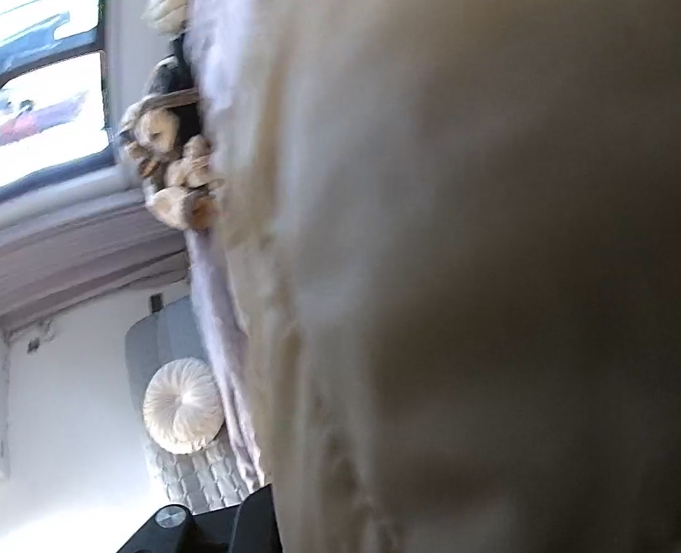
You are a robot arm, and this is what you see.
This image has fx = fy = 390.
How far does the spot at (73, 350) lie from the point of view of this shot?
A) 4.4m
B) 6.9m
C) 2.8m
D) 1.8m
D
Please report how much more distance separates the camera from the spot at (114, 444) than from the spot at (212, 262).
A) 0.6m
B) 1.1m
A
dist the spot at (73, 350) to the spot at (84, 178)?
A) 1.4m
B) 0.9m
B
